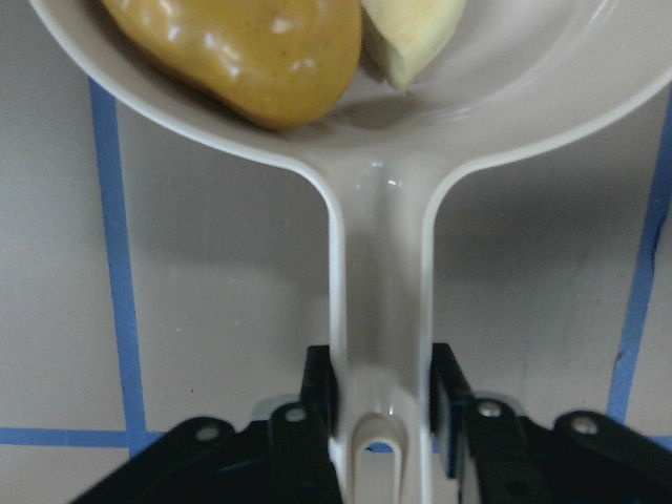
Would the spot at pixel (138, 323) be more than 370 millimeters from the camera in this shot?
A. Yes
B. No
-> B
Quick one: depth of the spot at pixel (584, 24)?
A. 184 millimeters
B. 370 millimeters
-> A
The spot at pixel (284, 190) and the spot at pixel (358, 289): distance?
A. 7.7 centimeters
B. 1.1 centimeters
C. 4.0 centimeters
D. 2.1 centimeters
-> A
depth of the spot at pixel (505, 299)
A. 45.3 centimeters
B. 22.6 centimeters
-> B
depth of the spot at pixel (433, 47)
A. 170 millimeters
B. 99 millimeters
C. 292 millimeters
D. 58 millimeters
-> A
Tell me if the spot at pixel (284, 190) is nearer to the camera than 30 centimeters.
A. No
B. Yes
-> B
